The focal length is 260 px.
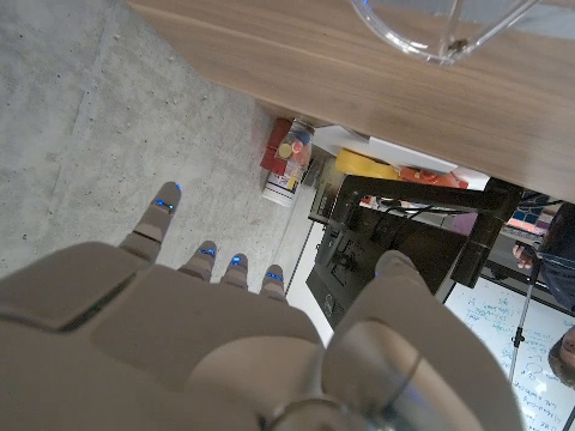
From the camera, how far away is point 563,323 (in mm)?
1539

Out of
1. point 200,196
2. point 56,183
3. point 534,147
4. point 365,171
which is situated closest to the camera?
point 534,147

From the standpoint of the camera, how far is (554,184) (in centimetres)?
32.0

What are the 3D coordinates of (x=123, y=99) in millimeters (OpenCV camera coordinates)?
(-213, -138, 345)

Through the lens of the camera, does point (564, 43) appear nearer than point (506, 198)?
Yes

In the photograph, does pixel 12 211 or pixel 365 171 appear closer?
pixel 12 211

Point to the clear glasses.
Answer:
[445, 25]

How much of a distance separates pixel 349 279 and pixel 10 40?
75.1 centimetres

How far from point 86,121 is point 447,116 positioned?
39.9 cm

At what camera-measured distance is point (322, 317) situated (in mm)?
2086

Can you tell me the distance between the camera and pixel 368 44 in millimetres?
219

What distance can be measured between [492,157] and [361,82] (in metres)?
0.182

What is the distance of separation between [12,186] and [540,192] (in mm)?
621

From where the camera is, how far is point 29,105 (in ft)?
0.851

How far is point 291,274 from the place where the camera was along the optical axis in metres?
2.170

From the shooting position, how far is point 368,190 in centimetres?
50.9

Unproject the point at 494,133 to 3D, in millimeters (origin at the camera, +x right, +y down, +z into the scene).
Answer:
(204, -75, 267)

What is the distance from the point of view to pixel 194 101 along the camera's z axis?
1.515ft
